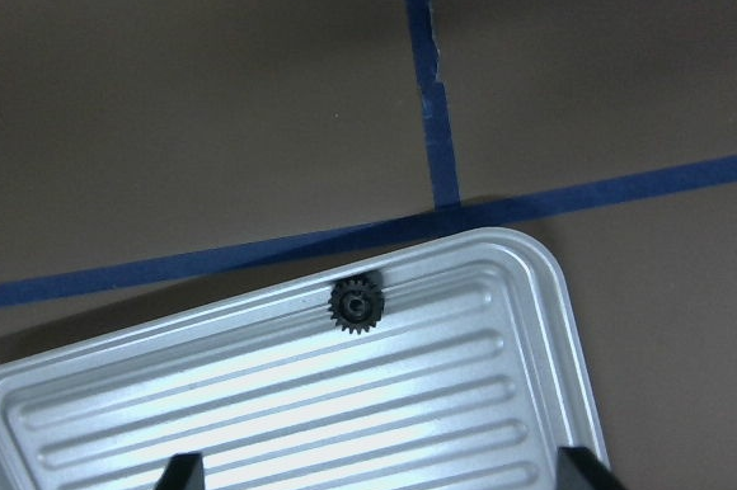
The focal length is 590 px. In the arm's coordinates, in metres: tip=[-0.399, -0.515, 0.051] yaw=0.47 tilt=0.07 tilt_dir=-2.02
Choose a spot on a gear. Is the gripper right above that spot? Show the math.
Gear: at (357, 300)
Where the gripper would land: (374, 377)
Gap right in the picture ≈ -0.006 m
Gap up in the picture ≈ 0.031 m
Picture right, in the arm's axes = (cos(yaw), sin(yaw)) = (cos(0.47), sin(0.47)) = (0.892, 0.453)
Picture up, in the arm's axes = (-sin(yaw), cos(yaw)) = (-0.453, 0.892)
Move = gap right * picture right + gap up * picture up = -0.006 * (0.892, 0.453) + 0.031 * (-0.453, 0.892) = (-0.019, 0.025) m
Goal = tip + move = (-0.399, -0.515) + (-0.019, 0.025) = (-0.418, -0.490) m
Length of the move = sqrt((-0.019)^2 + 0.025^2) = 0.031 m
Lined up (within 0.02 m)? 0.031 >= 0.02, so no
